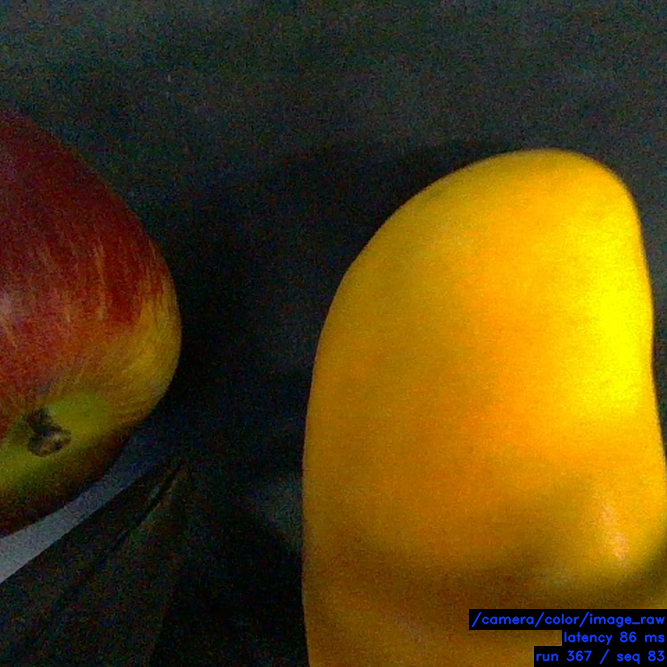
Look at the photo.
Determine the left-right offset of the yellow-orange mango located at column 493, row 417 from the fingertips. Right by 0.4 inches.
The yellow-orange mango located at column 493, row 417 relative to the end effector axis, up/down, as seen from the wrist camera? Up by 1.0 inches.
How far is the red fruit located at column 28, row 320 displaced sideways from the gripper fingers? Left by 2.2 inches.
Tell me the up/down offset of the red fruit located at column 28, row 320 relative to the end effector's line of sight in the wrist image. Up by 1.3 inches.
